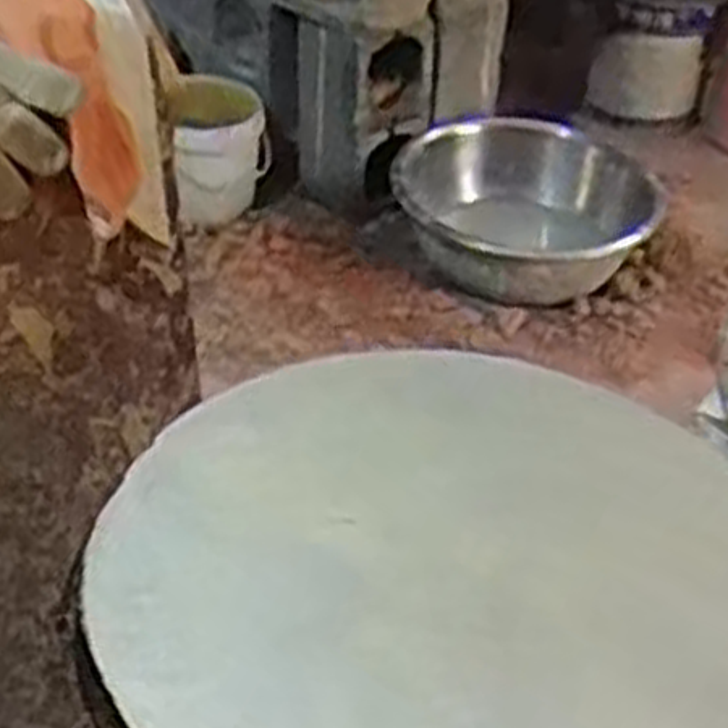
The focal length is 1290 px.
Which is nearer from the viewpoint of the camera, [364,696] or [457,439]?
[364,696]

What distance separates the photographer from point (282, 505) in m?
0.72

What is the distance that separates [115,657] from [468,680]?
0.17 meters

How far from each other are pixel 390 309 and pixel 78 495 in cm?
151.1

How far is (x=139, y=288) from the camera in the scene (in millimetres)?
1056

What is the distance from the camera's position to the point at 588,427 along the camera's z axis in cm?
79.3

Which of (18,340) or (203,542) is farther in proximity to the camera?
(18,340)

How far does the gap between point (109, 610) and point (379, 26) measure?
2065mm

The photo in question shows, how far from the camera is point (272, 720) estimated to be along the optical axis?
0.61 meters

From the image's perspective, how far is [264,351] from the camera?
2.36 meters

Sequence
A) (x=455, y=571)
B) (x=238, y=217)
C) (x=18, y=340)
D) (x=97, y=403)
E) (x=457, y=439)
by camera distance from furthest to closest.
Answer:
(x=238, y=217) > (x=97, y=403) > (x=18, y=340) > (x=457, y=439) > (x=455, y=571)

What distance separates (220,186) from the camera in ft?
8.65

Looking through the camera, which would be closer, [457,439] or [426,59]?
[457,439]

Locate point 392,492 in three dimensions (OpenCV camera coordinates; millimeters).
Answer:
(16, 73, 729)

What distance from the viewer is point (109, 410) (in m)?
1.06

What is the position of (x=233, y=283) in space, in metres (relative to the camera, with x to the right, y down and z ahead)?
(-0.256, -0.156, 2.547)

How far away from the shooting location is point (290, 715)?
60.9cm

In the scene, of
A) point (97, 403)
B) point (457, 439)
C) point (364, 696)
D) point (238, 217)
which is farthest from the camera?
point (238, 217)

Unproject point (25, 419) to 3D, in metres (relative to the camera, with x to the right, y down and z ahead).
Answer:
(-0.251, 0.042, 0.955)

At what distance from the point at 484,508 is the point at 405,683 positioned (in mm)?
138

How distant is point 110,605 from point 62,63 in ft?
1.19

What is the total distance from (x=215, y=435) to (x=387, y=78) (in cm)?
200.3

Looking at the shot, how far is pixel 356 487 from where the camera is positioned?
0.73 meters
